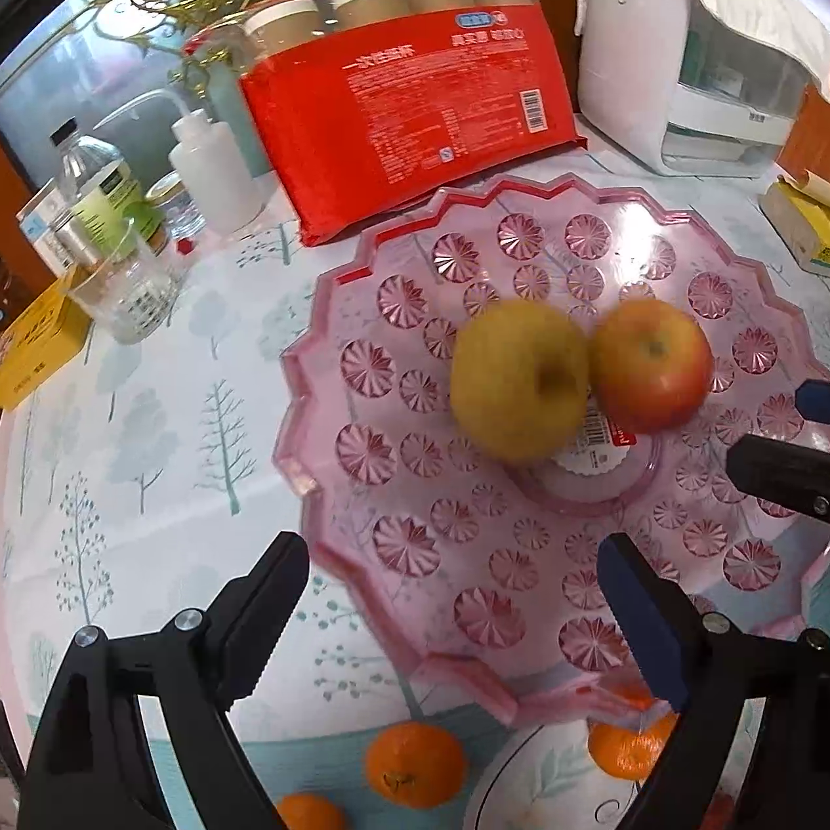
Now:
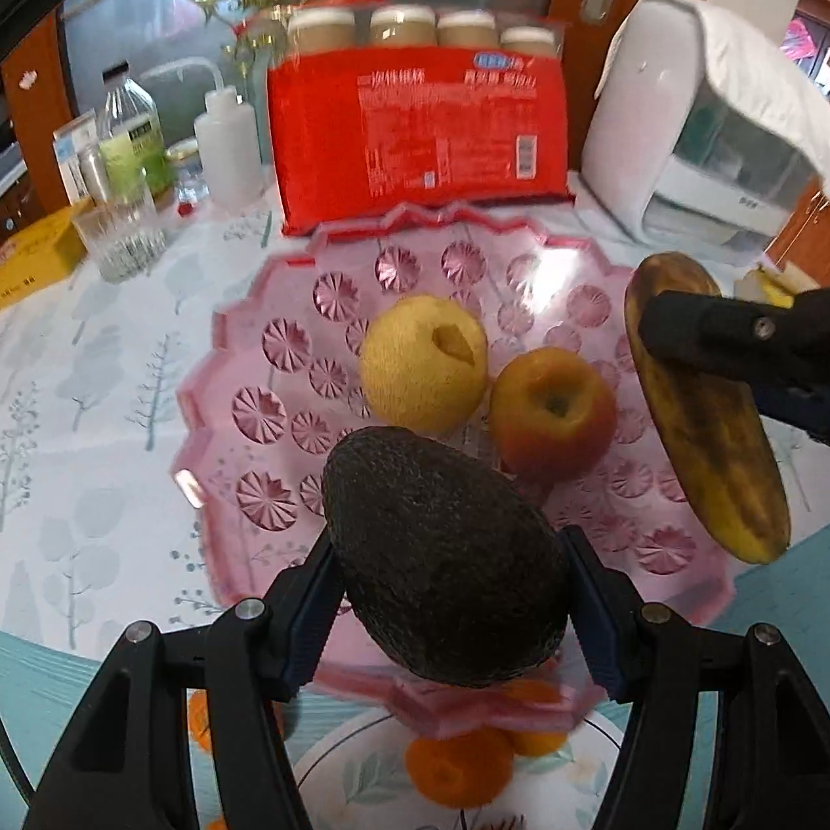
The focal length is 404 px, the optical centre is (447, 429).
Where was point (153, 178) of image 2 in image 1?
[140, 225]
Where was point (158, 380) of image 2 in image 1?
[220, 436]
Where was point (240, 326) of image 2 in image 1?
[315, 363]
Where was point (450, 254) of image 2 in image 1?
[504, 230]
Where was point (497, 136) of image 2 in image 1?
[501, 96]
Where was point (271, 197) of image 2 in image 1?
[276, 210]
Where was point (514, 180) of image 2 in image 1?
[528, 136]
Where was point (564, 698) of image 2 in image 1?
hidden
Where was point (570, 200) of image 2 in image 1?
[582, 144]
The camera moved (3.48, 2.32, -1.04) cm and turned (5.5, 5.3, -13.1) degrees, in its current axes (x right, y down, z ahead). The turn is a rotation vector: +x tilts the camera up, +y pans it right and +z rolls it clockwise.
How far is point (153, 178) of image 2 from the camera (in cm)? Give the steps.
Match in image 1: (140, 225)
Lens distortion: too large to triangulate
Estimated depth ≈ 28.4 cm
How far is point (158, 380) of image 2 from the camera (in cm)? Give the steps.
Match in image 1: (220, 436)
Lens distortion: too large to triangulate
Estimated depth ≈ 22.5 cm
